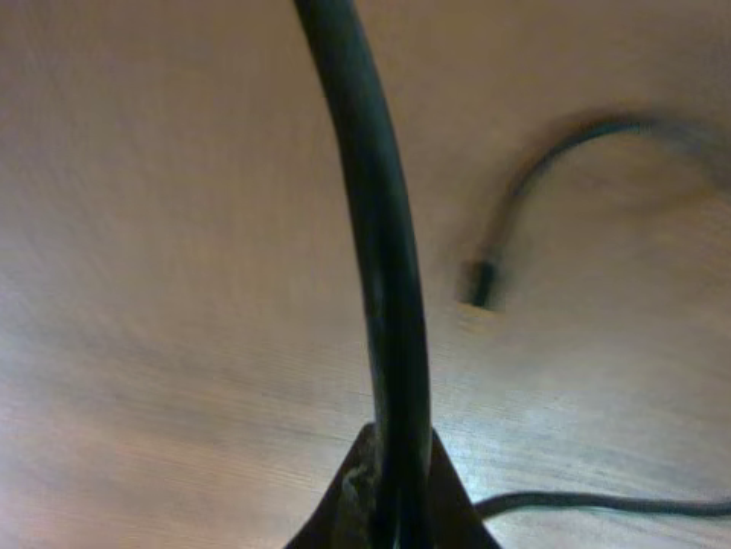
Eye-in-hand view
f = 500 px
Prompt: How far away does the point at (x=667, y=32) sit from the point where this was shot, in m? Number only.
Response: 0.194

Prompt: Can you estimate how far the point at (x=708, y=359) is from the point at (x=197, y=349), in m? Number only.
Response: 0.264

Prompt: From where this photo was taken, how far away is the point at (x=708, y=359), in m? Number only.
Response: 0.254

Prompt: What distance separates the point at (x=122, y=185) from the camera, in m? Number only.
Response: 0.198

Prompt: what depth is the point at (x=197, y=349) at
[m] Number only.
Response: 0.225

Prompt: What's the depth to the point at (x=17, y=195), in m? Number only.
Response: 0.196

Prompt: What depth does the camera see the point at (x=236, y=301) at, in m? Number only.
Response: 0.218

